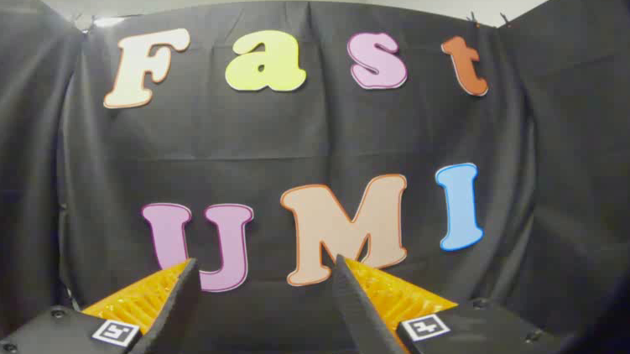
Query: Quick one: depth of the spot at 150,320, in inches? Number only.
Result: 3.0
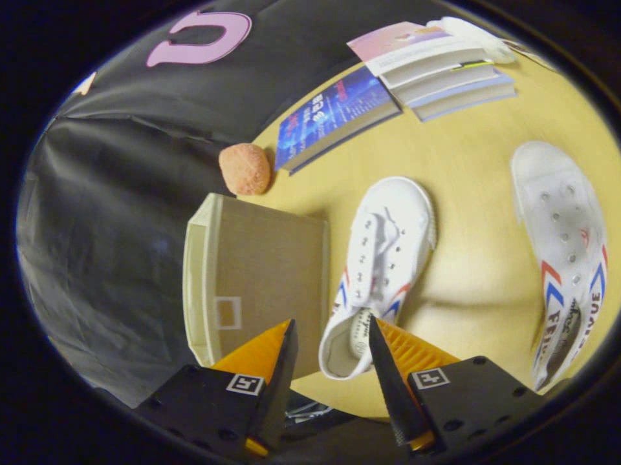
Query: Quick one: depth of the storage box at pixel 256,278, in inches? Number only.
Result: 7.6
